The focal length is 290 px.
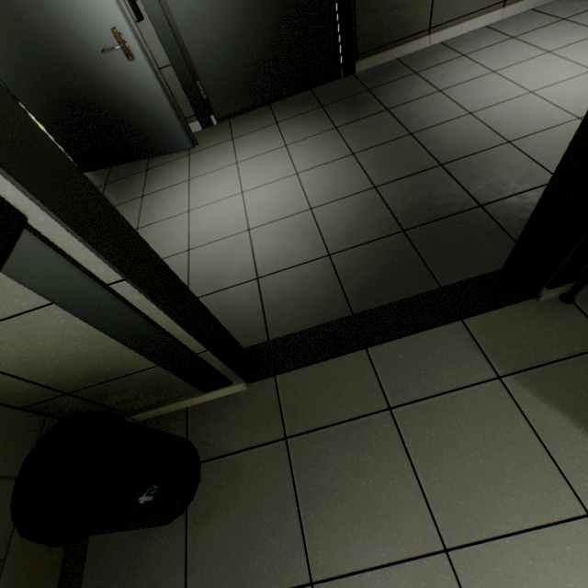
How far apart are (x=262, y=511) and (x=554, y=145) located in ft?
9.26

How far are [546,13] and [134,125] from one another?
4.43 meters

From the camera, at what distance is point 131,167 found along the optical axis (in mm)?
3344

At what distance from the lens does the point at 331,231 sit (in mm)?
2055

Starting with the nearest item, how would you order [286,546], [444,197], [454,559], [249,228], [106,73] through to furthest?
1. [454,559]
2. [286,546]
3. [444,197]
4. [249,228]
5. [106,73]

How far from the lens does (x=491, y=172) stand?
2010 millimetres

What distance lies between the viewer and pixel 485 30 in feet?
10.4

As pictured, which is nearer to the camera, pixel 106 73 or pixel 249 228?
pixel 249 228

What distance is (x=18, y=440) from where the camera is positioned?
120 centimetres

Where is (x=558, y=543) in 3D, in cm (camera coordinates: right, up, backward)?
(89, -84, -99)

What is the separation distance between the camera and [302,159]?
2.63 metres

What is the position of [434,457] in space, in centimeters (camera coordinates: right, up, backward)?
(57, -67, -120)

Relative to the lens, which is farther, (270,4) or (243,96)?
(243,96)

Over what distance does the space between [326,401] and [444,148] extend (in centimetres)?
209

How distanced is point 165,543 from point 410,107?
350 cm

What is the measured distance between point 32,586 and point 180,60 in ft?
12.7

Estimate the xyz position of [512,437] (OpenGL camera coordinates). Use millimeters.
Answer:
(876, -577, -1181)

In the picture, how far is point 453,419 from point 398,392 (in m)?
0.24

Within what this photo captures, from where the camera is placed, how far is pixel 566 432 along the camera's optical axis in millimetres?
1151

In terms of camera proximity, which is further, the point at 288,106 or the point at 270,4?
the point at 288,106

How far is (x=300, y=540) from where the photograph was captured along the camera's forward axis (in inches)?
45.6

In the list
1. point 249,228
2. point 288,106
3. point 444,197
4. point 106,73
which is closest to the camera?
point 444,197

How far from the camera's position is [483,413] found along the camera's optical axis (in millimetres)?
1248
